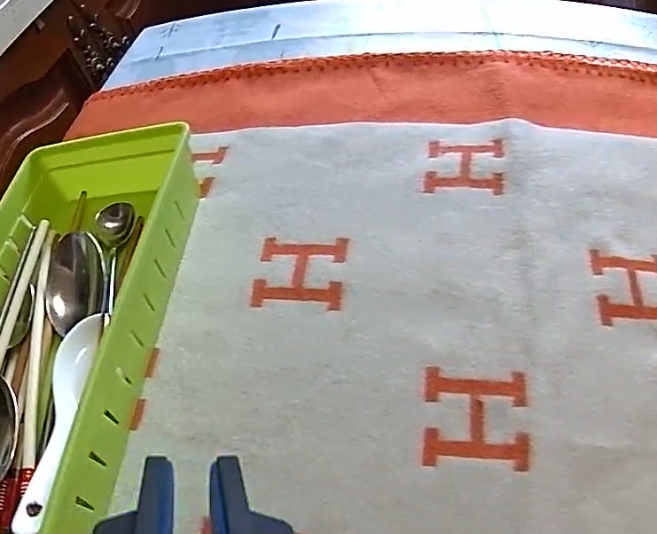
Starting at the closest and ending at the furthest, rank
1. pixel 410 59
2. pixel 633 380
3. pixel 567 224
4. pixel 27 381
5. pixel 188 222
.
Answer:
pixel 633 380 → pixel 27 381 → pixel 567 224 → pixel 188 222 → pixel 410 59

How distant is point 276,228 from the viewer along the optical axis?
0.30m

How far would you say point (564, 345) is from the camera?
0.757 feet

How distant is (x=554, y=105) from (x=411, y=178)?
4.93 inches

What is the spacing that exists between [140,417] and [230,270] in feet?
0.30

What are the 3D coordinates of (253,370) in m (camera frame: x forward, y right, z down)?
(0.243, -0.034, 0.047)

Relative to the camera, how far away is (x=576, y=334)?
23.3 cm

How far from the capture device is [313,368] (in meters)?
0.24

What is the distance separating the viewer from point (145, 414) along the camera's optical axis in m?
0.23

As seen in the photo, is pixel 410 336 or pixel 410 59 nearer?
pixel 410 336

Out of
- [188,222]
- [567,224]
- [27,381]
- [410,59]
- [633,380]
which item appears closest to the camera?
[633,380]

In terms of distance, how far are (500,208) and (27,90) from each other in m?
0.47

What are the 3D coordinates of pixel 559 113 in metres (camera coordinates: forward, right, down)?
(0.326, 0.157, -0.101)

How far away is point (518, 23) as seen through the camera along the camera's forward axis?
16.16 inches

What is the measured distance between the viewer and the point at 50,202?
324 millimetres

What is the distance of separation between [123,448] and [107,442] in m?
0.02

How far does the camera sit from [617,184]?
28.5cm

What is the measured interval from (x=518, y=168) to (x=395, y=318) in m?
0.12

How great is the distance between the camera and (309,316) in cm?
25.8

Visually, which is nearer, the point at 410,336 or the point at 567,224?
the point at 410,336

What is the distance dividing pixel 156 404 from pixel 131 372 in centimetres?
1.9

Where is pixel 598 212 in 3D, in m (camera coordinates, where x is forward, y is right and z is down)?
(0.275, 0.152, -0.033)
